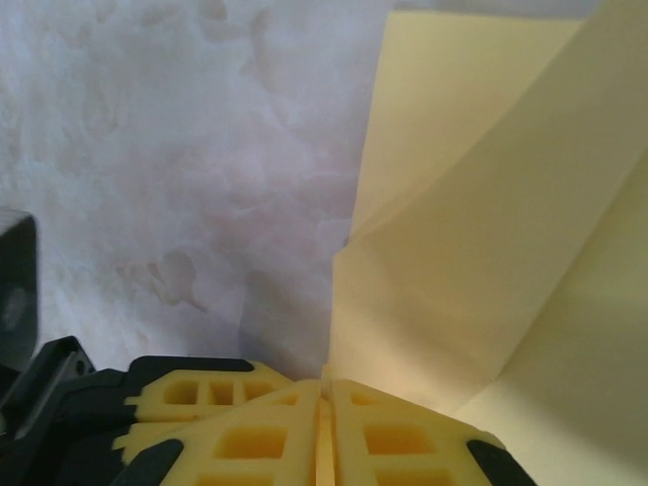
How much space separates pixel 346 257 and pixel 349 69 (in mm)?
51

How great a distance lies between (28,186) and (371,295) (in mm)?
272

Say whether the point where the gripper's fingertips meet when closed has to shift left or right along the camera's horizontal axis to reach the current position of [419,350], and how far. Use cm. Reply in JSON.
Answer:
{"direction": "right", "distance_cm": 2.5}

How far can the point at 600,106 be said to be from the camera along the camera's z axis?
2.83 inches

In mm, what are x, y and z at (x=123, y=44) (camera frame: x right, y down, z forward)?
(-83, -84, 162)

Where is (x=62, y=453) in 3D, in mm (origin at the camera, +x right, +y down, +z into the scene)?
(-73, 57, 110)

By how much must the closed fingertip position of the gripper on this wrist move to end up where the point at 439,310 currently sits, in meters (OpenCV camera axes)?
(0.029, -0.019, 0.008)

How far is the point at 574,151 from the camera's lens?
0.076m

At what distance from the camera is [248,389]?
0.128 meters

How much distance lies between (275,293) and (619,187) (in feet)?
0.328

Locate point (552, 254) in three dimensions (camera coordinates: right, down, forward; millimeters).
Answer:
(48, 2, 83)

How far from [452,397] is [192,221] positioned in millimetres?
114

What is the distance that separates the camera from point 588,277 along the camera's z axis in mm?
79

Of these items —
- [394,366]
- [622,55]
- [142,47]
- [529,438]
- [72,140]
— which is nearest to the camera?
[622,55]

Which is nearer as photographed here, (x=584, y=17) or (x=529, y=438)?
(x=584, y=17)

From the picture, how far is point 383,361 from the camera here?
117mm

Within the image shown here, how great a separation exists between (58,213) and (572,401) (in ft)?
0.918

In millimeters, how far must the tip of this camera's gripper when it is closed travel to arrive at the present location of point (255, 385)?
43

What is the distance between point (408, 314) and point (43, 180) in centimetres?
25.5

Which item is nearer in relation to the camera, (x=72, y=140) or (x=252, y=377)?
(x=252, y=377)

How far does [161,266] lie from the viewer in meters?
0.182

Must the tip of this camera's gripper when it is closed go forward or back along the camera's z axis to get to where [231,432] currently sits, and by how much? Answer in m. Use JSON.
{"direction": "back", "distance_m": 0.024}

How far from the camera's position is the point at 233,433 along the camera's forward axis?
0.070 m

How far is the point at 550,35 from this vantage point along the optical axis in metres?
0.074

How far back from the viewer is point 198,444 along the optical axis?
62 mm

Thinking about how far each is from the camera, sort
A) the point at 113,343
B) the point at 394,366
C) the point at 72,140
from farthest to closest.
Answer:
the point at 113,343 > the point at 72,140 > the point at 394,366

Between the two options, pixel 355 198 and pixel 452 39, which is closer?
pixel 452 39
